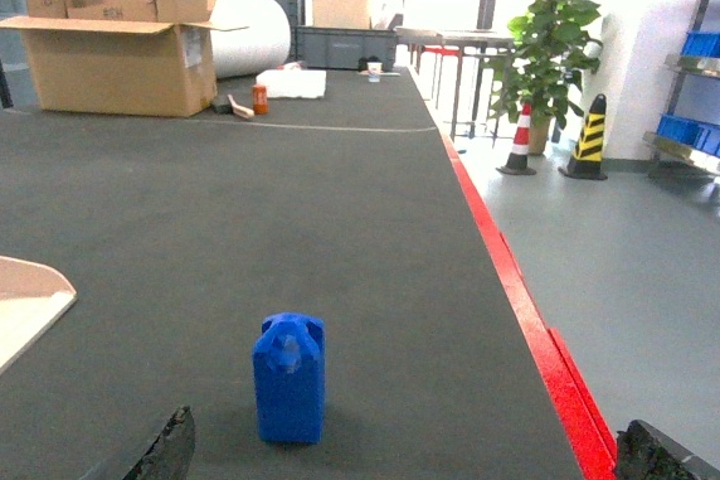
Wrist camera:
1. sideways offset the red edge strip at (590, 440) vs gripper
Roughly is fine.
165 millimetres to the right
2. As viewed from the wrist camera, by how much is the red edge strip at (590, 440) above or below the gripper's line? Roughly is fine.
217 millimetres down
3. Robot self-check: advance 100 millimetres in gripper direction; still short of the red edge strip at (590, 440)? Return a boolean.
true
